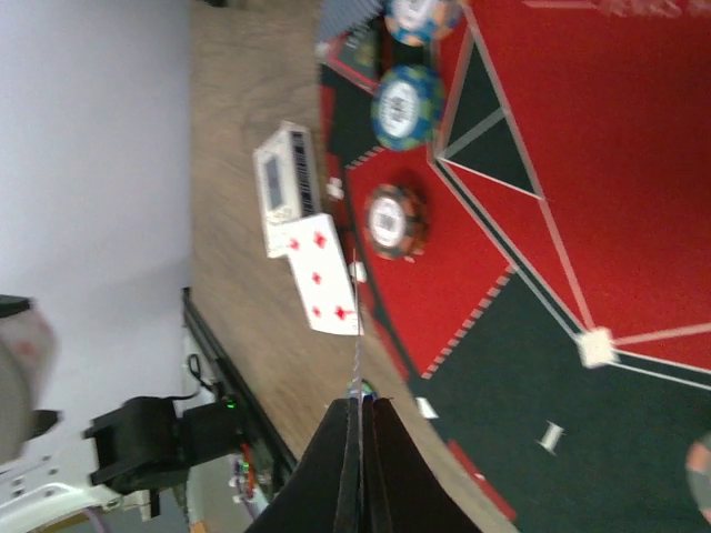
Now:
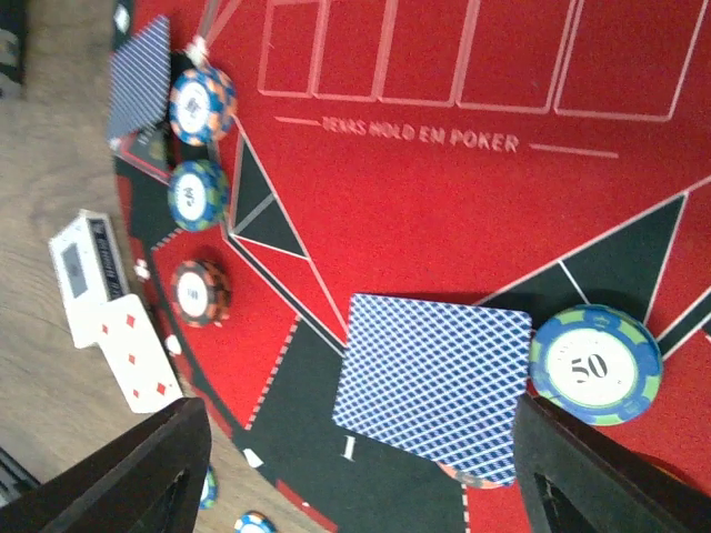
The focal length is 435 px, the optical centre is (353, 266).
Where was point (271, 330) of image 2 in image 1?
[473, 277]
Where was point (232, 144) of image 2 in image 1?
[457, 44]
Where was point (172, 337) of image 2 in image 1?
[358, 263]
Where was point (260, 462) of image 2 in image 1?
[434, 415]
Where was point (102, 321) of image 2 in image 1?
[294, 236]
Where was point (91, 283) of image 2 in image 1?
[287, 197]
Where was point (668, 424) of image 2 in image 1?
out of view
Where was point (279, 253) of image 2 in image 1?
[499, 186]
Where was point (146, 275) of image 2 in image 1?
[338, 195]
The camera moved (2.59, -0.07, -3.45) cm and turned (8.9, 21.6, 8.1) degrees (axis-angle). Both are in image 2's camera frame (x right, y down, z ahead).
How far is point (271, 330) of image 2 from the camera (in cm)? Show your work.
In image 1: (473, 277)
Lens distortion: small
Corrected for the turn = (473, 277) rotated by (-8.9, -21.6, -8.1) degrees = (312, 339)
Disparity in x = 312 - 271 = 41 px
Pixels from centre = 312 - 353 = -41 px
Depth = (focal length * move right - pixels from centre * move ahead) / disparity = (435 * 2.59 - (-41) * (-3.45)) / 41 = (1126.65 - 141.45) / 41 = 985.2 / 41 = 24.0 cm
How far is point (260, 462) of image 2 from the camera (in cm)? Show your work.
In image 1: (434, 415)
Lens distortion: small
Corrected for the turn = (434, 415) rotated by (-8.9, -21.6, -8.1) degrees = (295, 492)
Disparity in x = 295 - 260 = 35 px
Pixels from centre = 295 - 353 = -58 px
Depth = (focal length * move right - pixels from centre * move ahead) / disparity = (435 * 2.59 - (-58) * (-3.45)) / 35 = (1126.65 - 200.1) / 35 = 926.55 / 35 = 26.5 cm
